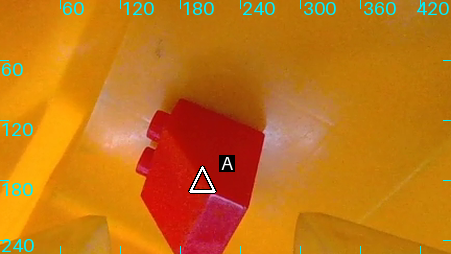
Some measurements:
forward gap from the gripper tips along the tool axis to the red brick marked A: 0.4 in
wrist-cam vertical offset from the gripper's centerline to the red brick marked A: Up 0.3 in
